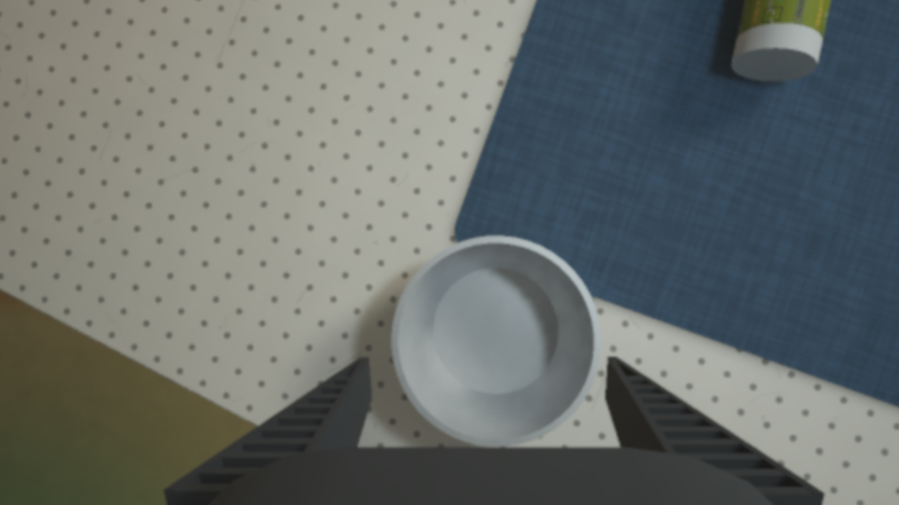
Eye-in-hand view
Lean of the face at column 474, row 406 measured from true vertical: 24°
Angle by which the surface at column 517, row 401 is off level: 62°
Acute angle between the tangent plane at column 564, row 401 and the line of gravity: 7°
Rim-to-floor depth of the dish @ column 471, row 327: 5.2 centimeters
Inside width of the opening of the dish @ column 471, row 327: 11.3 centimeters
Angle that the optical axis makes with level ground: 84°
